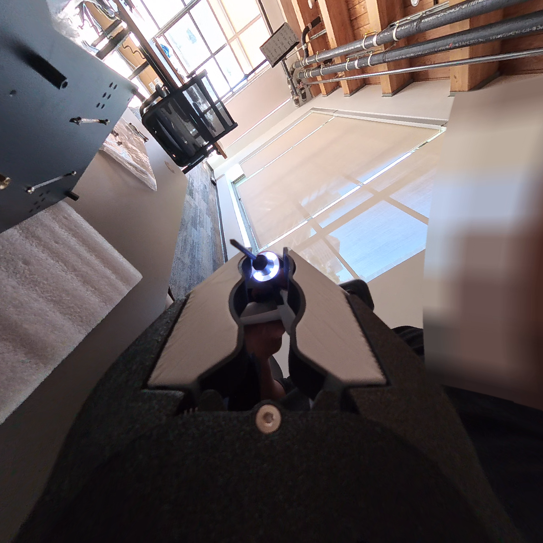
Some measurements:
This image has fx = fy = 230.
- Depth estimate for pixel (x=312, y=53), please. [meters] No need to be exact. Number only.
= 4.54
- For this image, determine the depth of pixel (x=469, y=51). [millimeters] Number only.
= 2109
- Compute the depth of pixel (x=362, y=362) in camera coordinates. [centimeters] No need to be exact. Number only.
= 7
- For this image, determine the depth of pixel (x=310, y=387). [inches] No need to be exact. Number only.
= 3
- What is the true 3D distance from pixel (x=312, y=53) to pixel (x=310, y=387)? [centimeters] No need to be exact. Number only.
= 631
